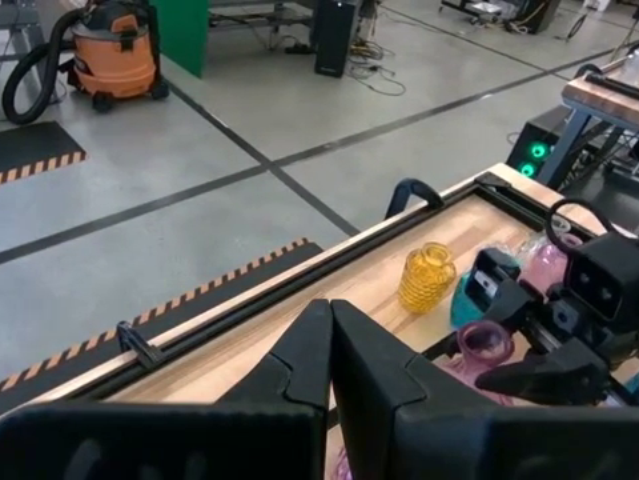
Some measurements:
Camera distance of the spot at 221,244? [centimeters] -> 195.6 cm
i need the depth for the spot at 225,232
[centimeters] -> 201.6 cm
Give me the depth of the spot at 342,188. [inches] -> 97.5 in
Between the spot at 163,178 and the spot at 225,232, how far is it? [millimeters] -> 554 mm
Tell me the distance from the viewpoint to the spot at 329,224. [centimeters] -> 220.3 cm
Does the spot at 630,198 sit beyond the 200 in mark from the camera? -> no
